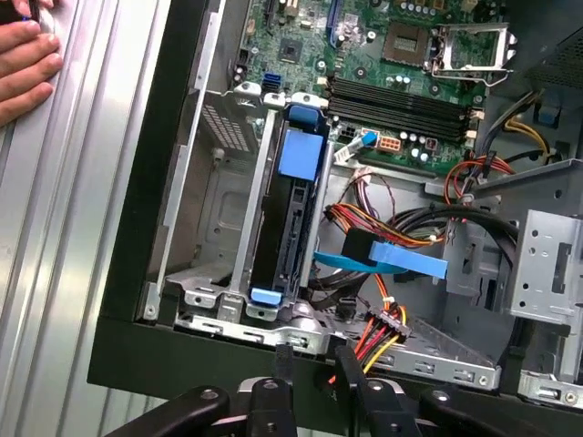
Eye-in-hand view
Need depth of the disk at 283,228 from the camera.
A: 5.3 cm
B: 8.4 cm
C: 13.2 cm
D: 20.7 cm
D: 20.7 cm
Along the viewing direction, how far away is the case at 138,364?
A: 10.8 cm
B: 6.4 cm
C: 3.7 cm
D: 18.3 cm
D: 18.3 cm
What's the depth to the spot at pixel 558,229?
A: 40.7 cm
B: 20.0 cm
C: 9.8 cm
B: 20.0 cm
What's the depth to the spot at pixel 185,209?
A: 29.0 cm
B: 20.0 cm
A: 29.0 cm
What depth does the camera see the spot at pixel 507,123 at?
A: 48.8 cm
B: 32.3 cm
B: 32.3 cm
